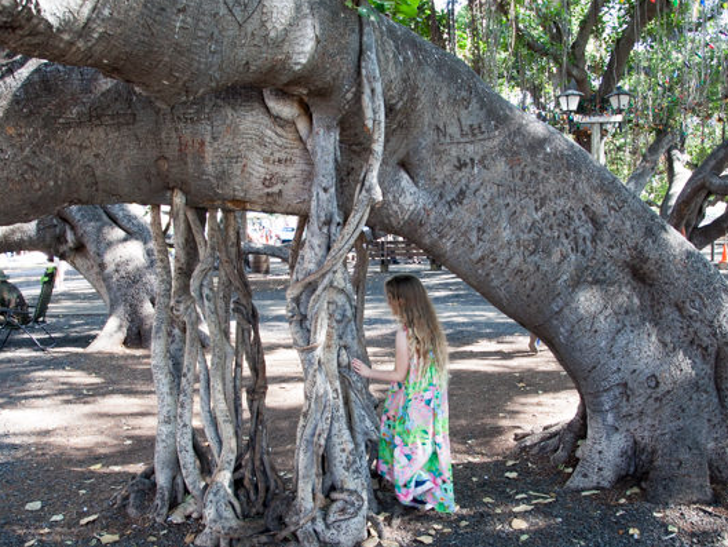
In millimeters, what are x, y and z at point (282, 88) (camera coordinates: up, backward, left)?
(827, -3055, 365)

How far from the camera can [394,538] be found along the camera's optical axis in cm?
334

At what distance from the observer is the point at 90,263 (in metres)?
9.34

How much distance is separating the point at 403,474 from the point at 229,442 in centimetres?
94

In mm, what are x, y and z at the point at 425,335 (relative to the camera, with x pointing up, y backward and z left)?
(-330, -3604, -329)

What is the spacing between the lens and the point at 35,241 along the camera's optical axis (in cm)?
923

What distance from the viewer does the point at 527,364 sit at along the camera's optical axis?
7582mm

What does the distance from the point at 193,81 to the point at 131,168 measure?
83 cm

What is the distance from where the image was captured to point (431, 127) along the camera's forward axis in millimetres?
3571

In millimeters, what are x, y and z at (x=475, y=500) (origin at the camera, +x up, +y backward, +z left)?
(-1279, -3809, -627)

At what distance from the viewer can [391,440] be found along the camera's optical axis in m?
3.69

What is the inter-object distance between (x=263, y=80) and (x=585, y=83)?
11004mm

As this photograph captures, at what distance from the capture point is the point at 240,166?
3.25 meters

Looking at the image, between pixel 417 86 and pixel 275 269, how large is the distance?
20731 millimetres

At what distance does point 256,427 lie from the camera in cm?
364

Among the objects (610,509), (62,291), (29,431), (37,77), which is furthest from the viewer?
(62,291)

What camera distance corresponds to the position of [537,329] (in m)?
3.96

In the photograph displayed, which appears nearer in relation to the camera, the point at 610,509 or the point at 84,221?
the point at 610,509

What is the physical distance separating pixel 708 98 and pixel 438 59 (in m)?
7.80

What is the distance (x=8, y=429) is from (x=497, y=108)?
4.65 metres

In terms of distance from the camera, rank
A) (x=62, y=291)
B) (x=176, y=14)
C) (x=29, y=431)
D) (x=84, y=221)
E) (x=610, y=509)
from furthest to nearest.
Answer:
(x=62, y=291) → (x=84, y=221) → (x=29, y=431) → (x=610, y=509) → (x=176, y=14)

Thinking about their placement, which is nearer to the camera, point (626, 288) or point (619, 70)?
point (626, 288)

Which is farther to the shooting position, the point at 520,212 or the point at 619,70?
the point at 619,70
